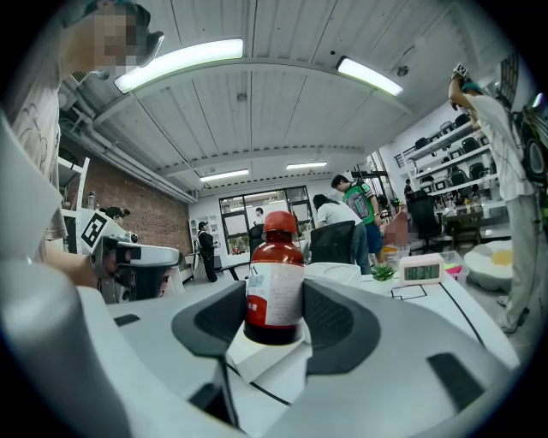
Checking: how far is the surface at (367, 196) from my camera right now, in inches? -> 58.1
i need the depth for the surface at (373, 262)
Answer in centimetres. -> 182.8
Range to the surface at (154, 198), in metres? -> 2.417
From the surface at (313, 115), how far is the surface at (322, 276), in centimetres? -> 266.3
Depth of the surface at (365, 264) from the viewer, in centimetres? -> 130.7
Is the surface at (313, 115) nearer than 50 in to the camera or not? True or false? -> false
